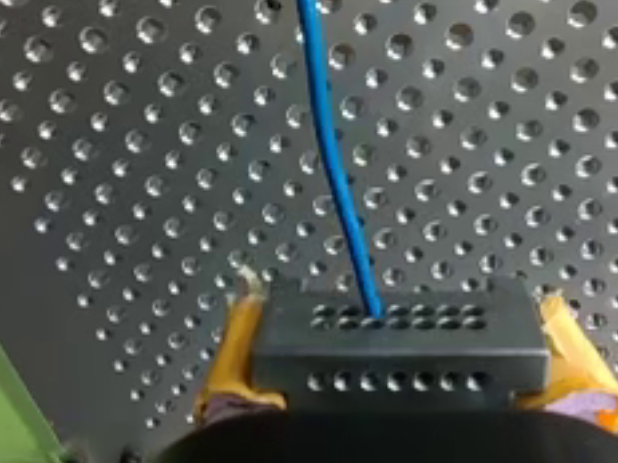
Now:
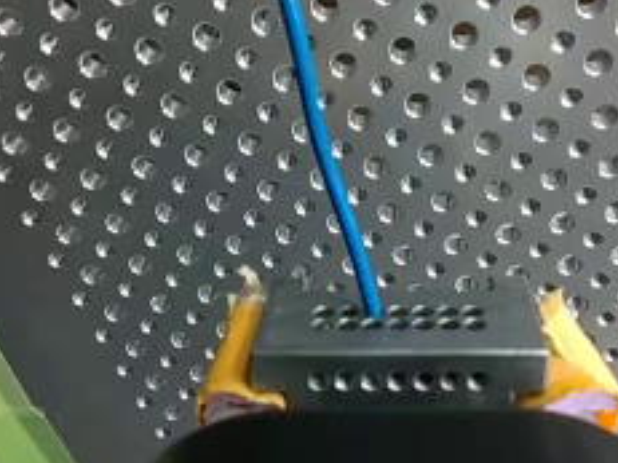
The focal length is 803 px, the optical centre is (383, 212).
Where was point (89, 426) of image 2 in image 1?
[27, 325]
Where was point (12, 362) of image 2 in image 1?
out of view
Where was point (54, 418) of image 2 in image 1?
out of view
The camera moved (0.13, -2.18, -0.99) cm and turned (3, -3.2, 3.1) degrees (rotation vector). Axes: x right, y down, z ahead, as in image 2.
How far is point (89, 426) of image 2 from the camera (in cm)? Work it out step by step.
In image 1: (27, 325)
Lens distortion: small
With the camera's turn undone = (27, 325) rotated by (-3, 3.2, -3.1) degrees = (84, 383)
Shift in y = 383 - 426 = -43 px
Pixels from centre = 383 - 212 = 171 px
Depth = (focal length * move down - pixels from centre * move ahead) / shift = (803 * (-2.18) - 171 * (-0.99)) / (-43) = (-1750.54 - (-169.29)) / (-43) = -1581.25 / (-43) = 36.8 cm
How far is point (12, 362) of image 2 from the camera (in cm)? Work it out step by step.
In image 1: out of view, so can't triangulate
Estimated depth ~ 34.3 cm
